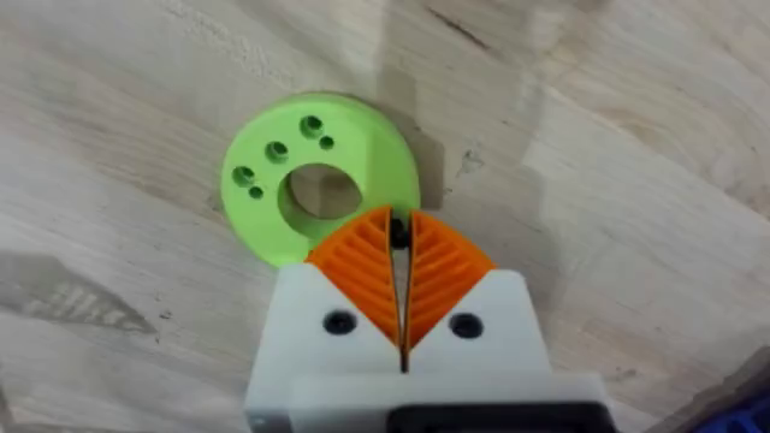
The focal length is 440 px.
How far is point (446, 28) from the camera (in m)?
0.18
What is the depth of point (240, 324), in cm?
25.0
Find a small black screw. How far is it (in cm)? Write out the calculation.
Position in the image: (466, 325)
Opposite edges: (449, 325), (483, 325)
Apparent size = 483 - 449 = 34 px
Physical size: about 1.1 cm
Depth = focal length * physical size / apparent size = 440 * 1.1 / 34 = 14.2 cm
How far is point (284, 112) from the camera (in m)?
0.18
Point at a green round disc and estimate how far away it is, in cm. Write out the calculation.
Position in the image: (319, 128)
Opposite edges: (225, 207), (400, 137)
Apparent size = sqrt((400 - 225)^2 + (207 - 137)^2) = 188 px
Physical size: about 8.3 cm
Depth = focal length * physical size / apparent size = 440 * 8.3 / 188 = 19.4 cm
